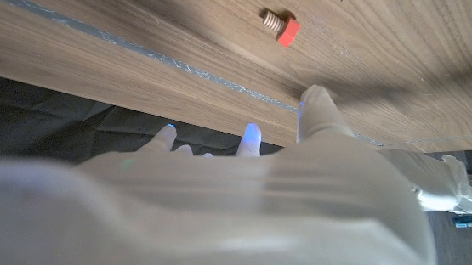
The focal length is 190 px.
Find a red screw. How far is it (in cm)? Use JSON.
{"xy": [287, 27], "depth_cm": 18.3}
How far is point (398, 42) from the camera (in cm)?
21.6
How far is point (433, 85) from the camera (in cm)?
29.5
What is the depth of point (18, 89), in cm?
36.4
